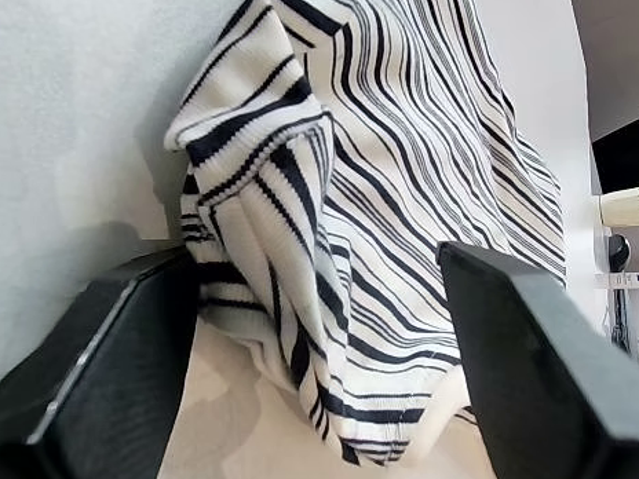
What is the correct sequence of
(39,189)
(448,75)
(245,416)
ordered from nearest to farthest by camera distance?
1. (39,189)
2. (245,416)
3. (448,75)

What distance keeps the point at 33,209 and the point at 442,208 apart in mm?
150

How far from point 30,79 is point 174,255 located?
41mm

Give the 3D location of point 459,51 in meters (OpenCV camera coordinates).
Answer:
(0.073, -0.099, 0.215)

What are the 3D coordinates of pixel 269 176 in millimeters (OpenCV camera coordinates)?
(-9, -12, 77)

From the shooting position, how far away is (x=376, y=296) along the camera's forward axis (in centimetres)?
13.8

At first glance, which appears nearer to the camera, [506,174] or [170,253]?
[170,253]

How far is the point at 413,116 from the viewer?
16.8 centimetres

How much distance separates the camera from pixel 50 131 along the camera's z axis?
3.11 inches

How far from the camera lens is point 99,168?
0.280 ft

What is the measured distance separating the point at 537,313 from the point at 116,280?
6.8 cm

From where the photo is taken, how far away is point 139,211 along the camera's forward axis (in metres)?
0.090

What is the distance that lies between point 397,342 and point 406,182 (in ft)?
0.196

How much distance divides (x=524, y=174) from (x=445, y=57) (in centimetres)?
10.0

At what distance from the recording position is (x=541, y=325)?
0.061 metres

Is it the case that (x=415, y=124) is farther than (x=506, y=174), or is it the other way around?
(x=506, y=174)

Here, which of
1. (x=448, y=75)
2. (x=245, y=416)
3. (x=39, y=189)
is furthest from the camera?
(x=448, y=75)

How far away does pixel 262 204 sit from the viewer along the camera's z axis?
78mm

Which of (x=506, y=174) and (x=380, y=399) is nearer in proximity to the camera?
(x=380, y=399)

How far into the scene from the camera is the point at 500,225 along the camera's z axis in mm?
237

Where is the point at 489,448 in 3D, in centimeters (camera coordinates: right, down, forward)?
(3.1, 3.8, 7.8)

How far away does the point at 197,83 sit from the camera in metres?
0.086
